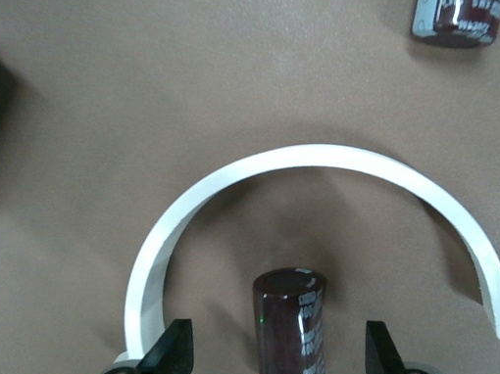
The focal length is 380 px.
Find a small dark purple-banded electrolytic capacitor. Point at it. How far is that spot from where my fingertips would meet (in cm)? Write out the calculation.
Where the fingertips would meet: at (278, 348), depth ≈ 16.4 cm
Small dark purple-banded electrolytic capacitor: at (286, 294), depth ≈ 15.2 cm
Forward = object depth − fingertip depth = 15.2 − 16.4 = -1.2 cm
Right of the fingertips ≈ 0.4 cm
Down from the fingertips ≈ -2.7 cm
Total distance = √(forward² + right² + down²) = √((-1.2)² + 0.4² + (-2.7)²) = 3.0 cm
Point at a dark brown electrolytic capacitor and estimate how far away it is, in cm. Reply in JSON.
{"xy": [461, 2], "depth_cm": 12.3}
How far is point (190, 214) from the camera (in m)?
0.161
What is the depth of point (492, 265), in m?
0.148
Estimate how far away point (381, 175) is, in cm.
14.6
